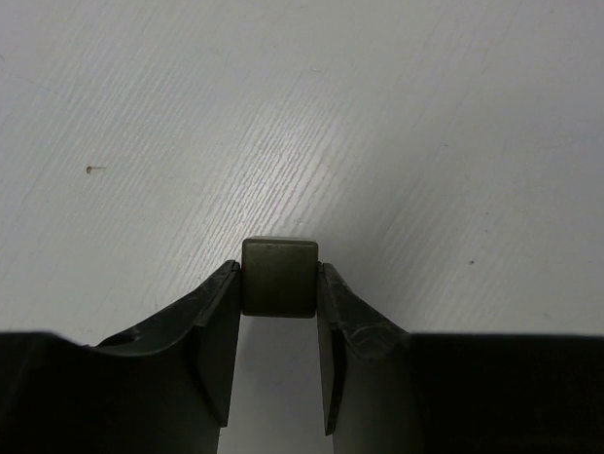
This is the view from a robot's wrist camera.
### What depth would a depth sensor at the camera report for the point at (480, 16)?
roughly 19.5 cm

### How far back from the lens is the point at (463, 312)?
roughly 19.1 cm

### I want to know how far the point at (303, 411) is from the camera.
roughly 18.9 cm

